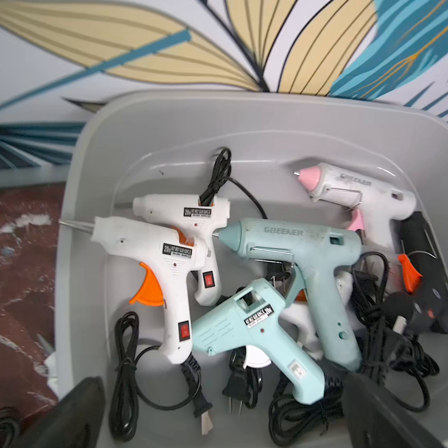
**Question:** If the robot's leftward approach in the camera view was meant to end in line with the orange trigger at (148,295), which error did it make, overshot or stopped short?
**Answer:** stopped short

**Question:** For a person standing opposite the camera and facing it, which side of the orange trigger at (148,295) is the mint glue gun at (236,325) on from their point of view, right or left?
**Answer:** left

